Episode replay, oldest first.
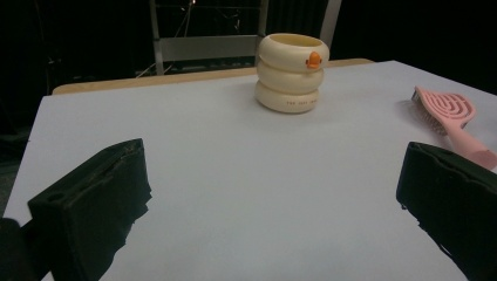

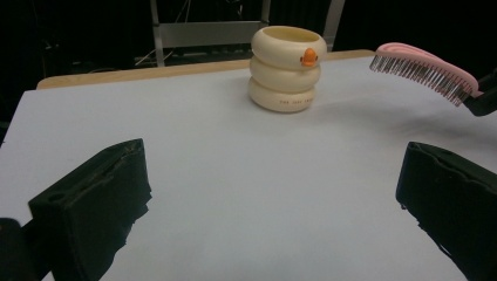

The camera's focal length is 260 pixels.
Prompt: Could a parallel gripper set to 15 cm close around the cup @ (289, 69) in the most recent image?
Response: Yes

